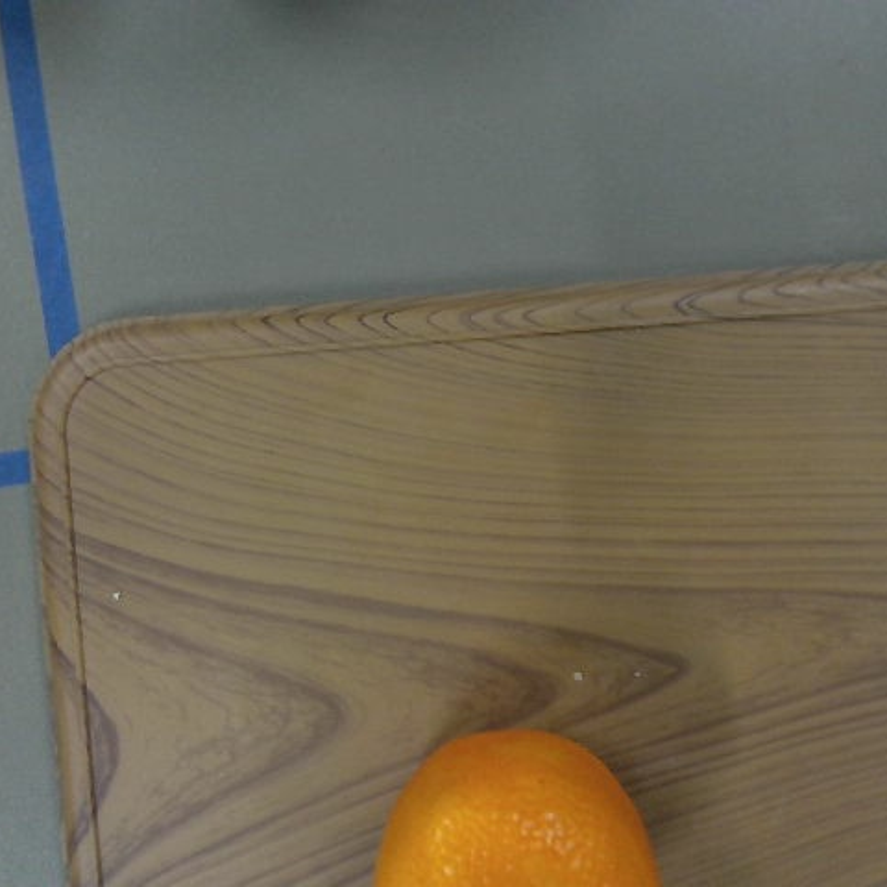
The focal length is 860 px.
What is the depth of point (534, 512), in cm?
24.4
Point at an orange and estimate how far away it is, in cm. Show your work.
Location: (507, 808)
Edge pixels: (394, 808), (634, 808)
Apparent size = 634 - 394 = 240 px
True size ~ 6.0 cm
Depth = focal length * true size / apparent size = 860 * 6.0 / 240 = 21.5 cm
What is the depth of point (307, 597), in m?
0.246
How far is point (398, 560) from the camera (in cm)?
24.5
